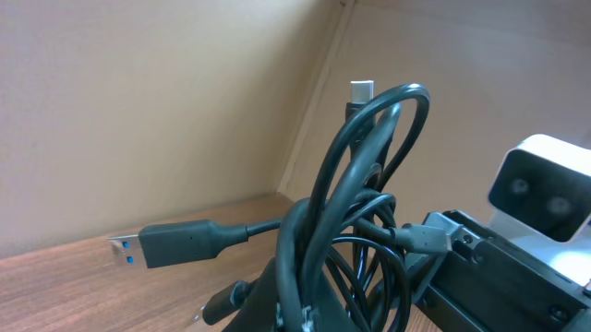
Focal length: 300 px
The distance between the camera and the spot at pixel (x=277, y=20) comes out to 29 in.
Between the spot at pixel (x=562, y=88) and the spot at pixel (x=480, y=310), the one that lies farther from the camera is the spot at pixel (x=562, y=88).
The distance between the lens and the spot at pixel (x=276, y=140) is 37 in.
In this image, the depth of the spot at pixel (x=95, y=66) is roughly 19 in.
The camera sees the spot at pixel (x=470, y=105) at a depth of 28 in.
